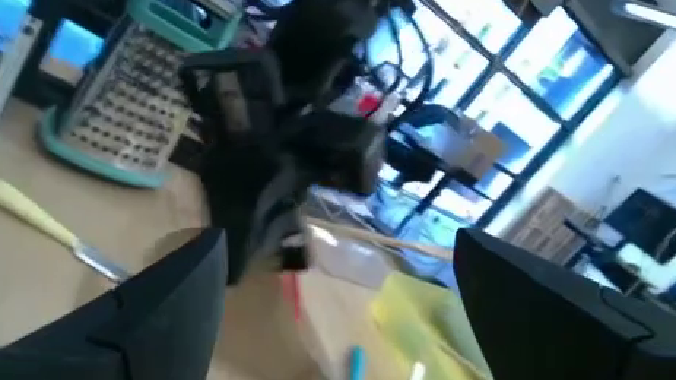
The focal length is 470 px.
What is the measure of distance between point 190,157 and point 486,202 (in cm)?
536.9

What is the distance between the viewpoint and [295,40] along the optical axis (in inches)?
12.98

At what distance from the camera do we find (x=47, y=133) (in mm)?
510

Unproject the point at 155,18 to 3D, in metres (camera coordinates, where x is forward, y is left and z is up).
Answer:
(0.483, 0.195, 0.184)

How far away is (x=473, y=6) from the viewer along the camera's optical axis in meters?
4.332

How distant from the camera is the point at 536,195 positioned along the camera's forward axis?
18.347 feet

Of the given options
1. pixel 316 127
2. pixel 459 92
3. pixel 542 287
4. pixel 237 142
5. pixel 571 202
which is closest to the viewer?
pixel 542 287

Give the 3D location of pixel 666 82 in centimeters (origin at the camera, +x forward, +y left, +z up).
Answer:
(489.9, -328.9, 108.5)

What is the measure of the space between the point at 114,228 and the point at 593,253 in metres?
3.863

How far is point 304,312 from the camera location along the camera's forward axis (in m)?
0.617

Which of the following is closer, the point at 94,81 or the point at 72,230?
the point at 72,230

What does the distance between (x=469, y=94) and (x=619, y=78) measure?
163.8cm

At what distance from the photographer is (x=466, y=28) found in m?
4.427

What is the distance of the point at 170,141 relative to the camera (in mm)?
571

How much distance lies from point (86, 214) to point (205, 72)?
307 mm

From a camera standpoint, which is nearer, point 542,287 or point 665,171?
point 542,287

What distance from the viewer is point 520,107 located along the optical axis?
16.565 feet

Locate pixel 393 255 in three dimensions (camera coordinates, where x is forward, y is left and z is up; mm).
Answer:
(992, -112, -132)

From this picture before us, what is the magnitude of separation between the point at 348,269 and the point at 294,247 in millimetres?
450

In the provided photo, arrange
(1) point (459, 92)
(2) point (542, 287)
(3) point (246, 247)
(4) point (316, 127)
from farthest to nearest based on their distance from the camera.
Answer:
(1) point (459, 92), (4) point (316, 127), (3) point (246, 247), (2) point (542, 287)

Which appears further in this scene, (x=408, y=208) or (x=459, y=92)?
(x=459, y=92)

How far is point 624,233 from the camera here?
3.629 m
